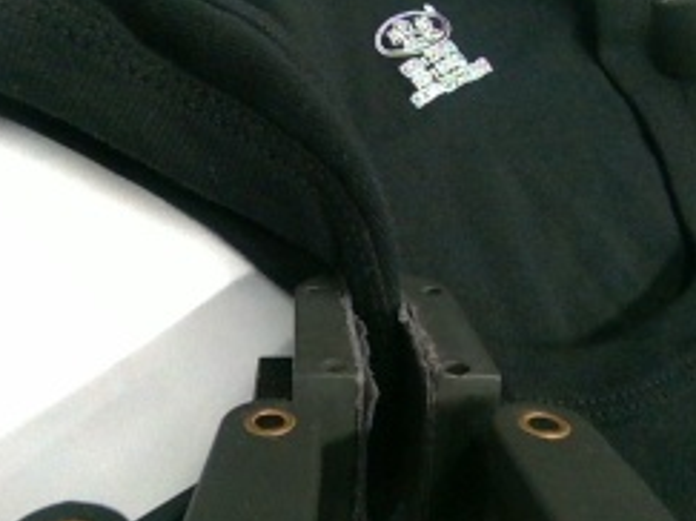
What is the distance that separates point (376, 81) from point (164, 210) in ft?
0.18

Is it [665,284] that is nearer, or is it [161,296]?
[161,296]

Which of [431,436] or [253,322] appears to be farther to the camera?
[253,322]

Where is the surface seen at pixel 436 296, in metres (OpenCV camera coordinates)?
(0.014, 0.006, 0.098)

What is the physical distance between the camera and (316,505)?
0.06m

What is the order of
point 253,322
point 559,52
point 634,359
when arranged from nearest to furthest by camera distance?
point 253,322 → point 634,359 → point 559,52

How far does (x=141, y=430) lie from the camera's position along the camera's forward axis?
0.10 meters

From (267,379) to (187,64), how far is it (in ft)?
0.16

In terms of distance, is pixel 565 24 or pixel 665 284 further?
pixel 565 24

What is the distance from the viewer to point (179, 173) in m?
0.09

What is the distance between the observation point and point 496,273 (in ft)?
0.38

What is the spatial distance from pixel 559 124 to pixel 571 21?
4.1 cm

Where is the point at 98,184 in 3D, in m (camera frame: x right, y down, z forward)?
(-0.039, -0.012, 0.096)

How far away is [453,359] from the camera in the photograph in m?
0.08

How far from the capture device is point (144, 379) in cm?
10.4

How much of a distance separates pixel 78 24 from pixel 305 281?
0.164ft

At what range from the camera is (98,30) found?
0.294ft

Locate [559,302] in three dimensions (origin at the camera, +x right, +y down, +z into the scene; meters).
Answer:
(0.040, 0.008, 0.120)

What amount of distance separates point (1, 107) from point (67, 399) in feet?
0.15

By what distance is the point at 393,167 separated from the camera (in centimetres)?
12.0

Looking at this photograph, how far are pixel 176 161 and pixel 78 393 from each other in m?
0.04

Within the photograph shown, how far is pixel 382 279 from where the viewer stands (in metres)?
0.10

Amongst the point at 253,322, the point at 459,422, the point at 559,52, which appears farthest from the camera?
the point at 559,52
